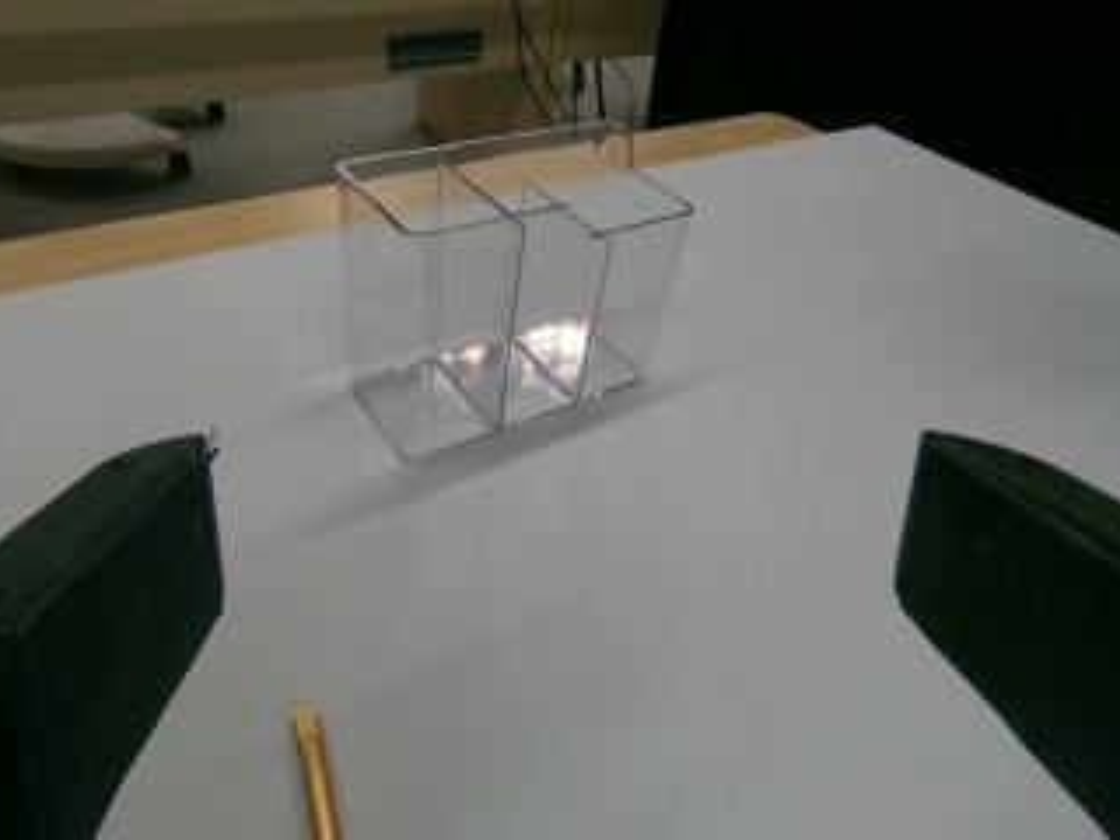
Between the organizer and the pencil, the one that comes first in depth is the pencil.
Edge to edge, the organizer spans 13.2 cm.
